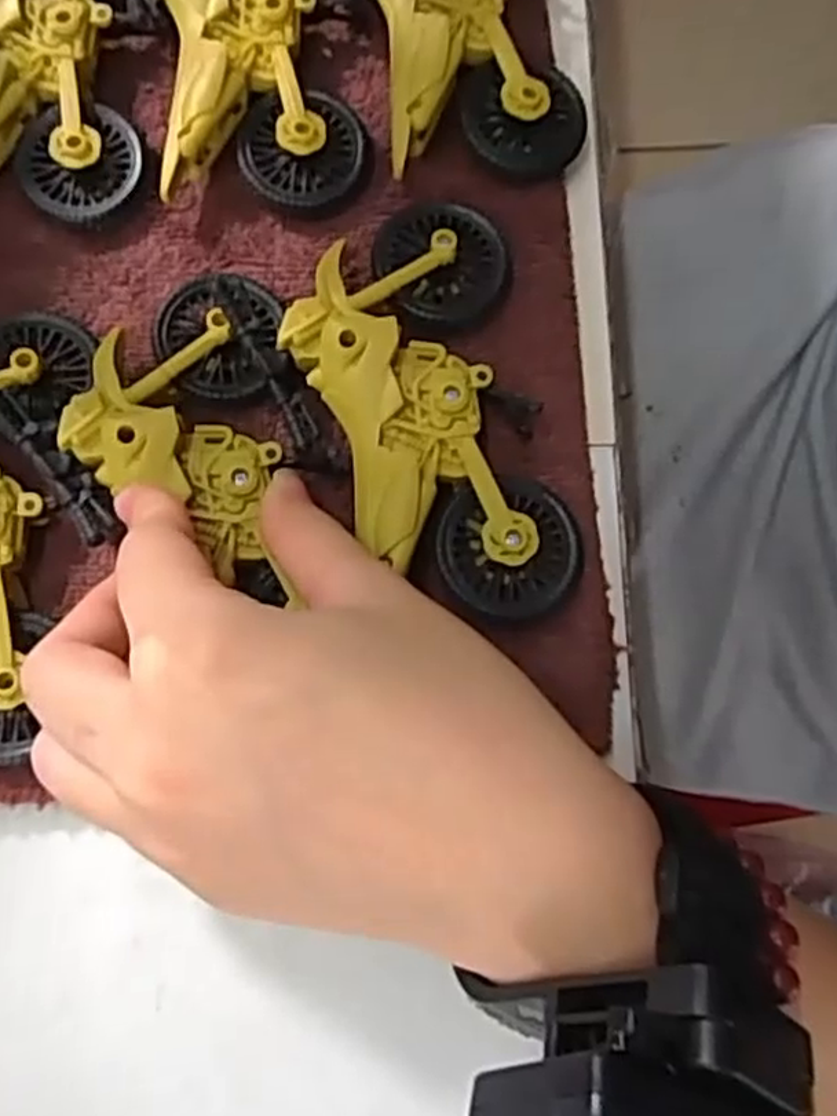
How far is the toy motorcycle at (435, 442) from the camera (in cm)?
23.9
